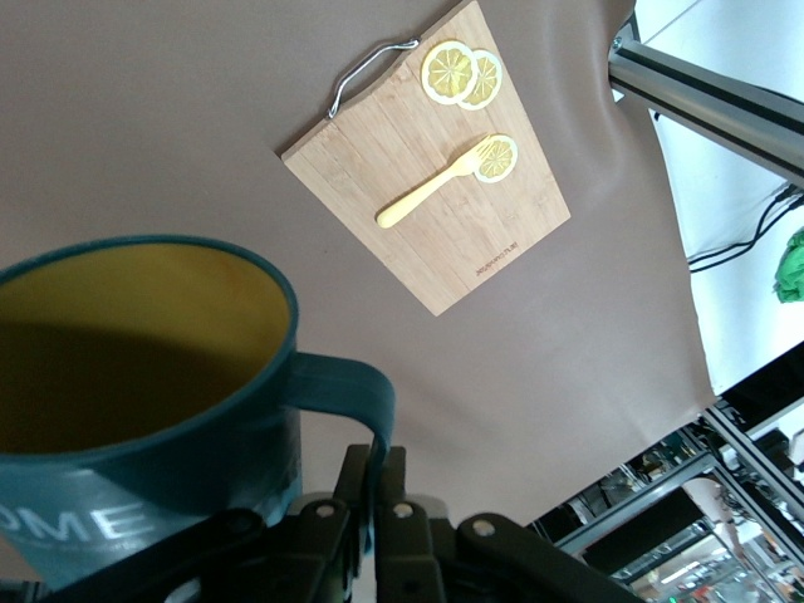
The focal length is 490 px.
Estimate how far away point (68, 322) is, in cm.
14.3
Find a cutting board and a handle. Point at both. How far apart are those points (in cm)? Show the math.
Cutting board: pixel (392, 137), depth ≈ 50.9 cm
Handle: pixel (400, 207), depth ≈ 56.3 cm
Difference in the image plane ≈ 6.3 cm
Depth difference = 56.3 - 50.9 = 5.4 cm
Total distance = √(difference in the image plane² + depth difference²) = √(6.3² + 5.4²) = 8.3 cm
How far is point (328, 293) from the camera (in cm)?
63.7
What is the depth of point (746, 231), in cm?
90.7
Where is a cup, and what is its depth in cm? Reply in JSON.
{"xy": [157, 382], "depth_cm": 17.0}
